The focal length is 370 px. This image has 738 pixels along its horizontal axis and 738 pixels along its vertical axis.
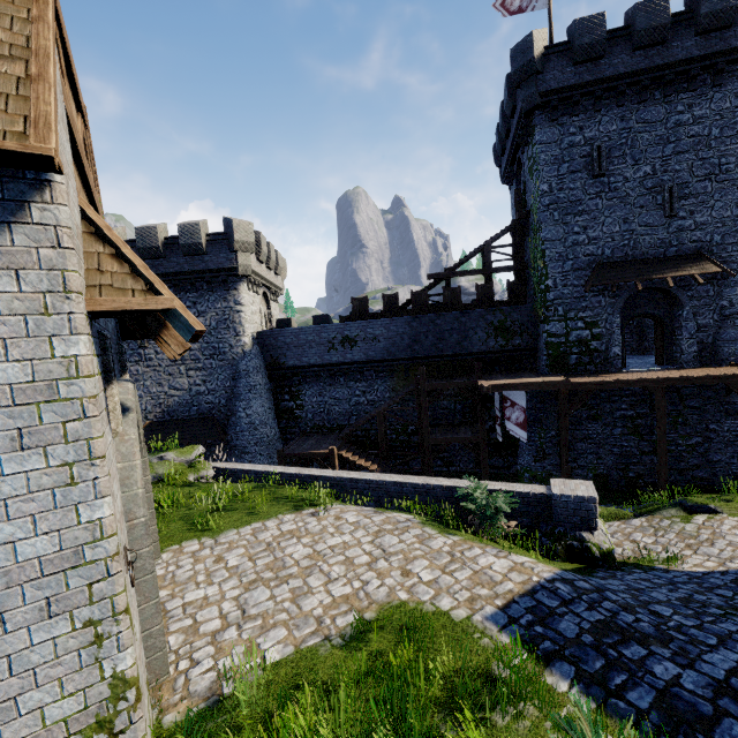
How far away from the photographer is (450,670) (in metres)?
4.74

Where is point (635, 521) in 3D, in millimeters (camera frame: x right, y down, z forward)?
(8726, 4995, 12062)

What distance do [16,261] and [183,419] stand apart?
892 inches

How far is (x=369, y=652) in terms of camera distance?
5.11 metres

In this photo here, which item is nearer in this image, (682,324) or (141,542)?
(141,542)

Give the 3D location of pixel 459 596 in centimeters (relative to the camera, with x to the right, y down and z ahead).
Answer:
(147, 370, 600)

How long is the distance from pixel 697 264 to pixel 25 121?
2403 centimetres

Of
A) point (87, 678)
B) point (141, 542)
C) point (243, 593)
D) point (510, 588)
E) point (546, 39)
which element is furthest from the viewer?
point (546, 39)

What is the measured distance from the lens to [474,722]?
3873 mm

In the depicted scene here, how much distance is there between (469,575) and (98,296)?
6836 millimetres

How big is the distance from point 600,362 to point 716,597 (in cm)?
1448

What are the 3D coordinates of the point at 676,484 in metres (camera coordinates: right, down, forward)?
(15.25, 5.75, 18.31)

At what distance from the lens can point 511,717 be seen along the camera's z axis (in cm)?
403

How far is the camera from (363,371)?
80.0 feet

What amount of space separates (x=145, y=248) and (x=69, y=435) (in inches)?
895

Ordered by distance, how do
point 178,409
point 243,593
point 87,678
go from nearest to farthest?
point 87,678 < point 243,593 < point 178,409

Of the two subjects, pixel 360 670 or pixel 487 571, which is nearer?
pixel 360 670

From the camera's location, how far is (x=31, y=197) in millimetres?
3072

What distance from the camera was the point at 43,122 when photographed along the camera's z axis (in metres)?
2.98

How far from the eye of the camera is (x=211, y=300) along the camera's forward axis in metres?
23.1

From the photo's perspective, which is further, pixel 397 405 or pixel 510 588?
pixel 397 405

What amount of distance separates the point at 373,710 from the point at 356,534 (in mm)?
4127

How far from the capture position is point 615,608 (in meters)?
5.77
